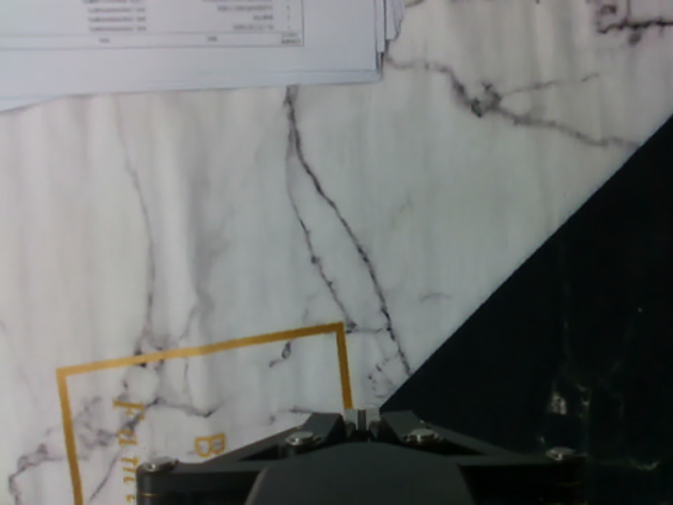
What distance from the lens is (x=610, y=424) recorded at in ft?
1.243

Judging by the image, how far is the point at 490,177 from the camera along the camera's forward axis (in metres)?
0.369

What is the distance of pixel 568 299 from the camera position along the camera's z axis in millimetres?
373

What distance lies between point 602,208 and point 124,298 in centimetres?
28.9

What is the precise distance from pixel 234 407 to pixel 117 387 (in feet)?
0.235

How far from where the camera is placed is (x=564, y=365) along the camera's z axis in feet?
1.236

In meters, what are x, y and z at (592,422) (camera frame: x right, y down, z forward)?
(0.156, 0.104, 0.379)

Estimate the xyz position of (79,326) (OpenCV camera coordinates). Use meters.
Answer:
(-0.153, 0.044, 0.390)

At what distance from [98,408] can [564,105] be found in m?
0.331

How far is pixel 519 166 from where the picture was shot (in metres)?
0.367

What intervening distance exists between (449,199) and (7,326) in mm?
274

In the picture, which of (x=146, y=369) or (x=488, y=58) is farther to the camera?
(x=146, y=369)

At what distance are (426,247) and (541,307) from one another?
7.8 cm

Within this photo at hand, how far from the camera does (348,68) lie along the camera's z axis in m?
0.367

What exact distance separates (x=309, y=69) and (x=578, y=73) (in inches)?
6.15

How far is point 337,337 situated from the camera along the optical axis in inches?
15.09

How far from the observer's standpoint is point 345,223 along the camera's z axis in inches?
14.83

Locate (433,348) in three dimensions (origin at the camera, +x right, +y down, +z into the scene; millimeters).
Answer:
(59, 58, 381)

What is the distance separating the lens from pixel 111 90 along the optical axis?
0.374m
